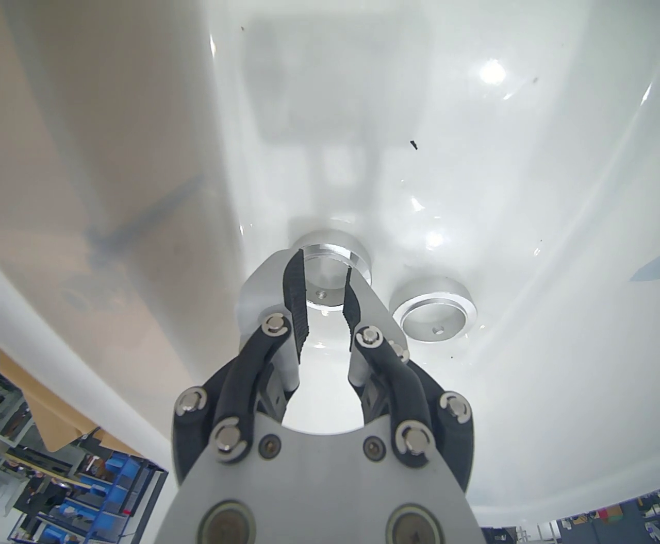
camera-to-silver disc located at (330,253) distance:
0.13 m.
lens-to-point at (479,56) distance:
0.08 m.
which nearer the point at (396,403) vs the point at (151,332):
The point at (396,403).
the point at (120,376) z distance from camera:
0.08 m.
